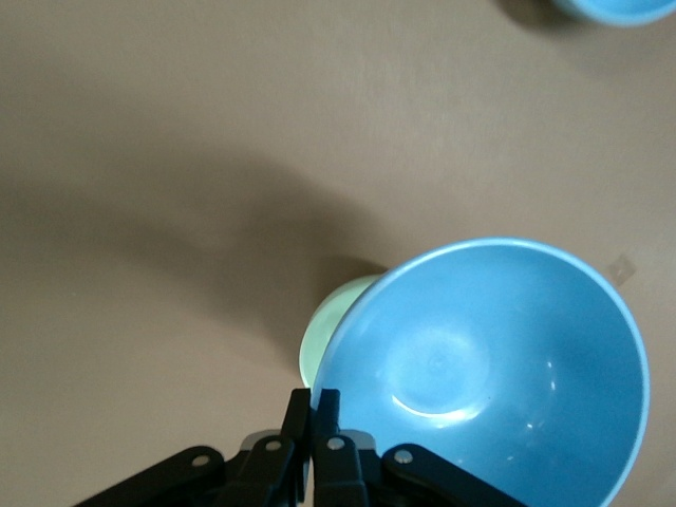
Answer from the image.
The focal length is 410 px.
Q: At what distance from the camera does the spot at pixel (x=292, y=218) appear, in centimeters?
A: Around 33.3 cm.
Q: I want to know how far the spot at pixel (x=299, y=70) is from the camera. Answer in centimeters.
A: The spot at pixel (x=299, y=70) sits about 29.5 cm away.
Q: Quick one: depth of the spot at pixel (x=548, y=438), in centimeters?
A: The spot at pixel (x=548, y=438) sits about 16.6 cm away.
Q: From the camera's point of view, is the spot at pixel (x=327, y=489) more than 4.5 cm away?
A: yes
